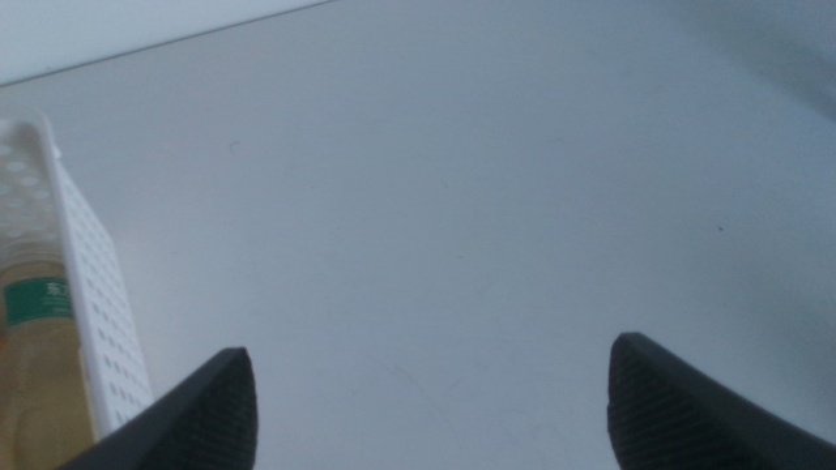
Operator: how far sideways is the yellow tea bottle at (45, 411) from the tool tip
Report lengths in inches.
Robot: 8 in to the left
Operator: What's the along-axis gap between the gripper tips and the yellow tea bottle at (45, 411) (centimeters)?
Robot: 15 cm
